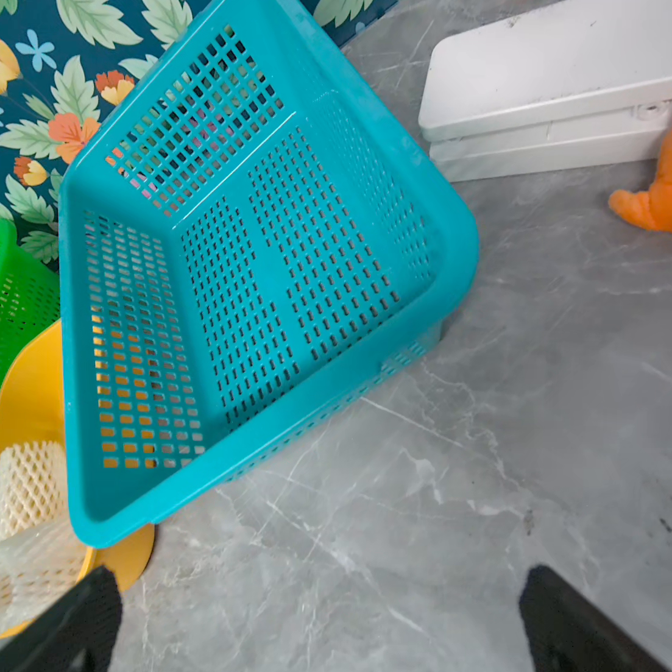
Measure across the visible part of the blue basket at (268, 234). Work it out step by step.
True span ≈ 25.6 cm
Edge pixels: (64, 383), (393, 118)
Apparent span = √((393 − 64)² + (383 − 118)²) = 422 px
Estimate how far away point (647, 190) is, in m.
0.235
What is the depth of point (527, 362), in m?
0.239
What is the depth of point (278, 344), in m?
0.333
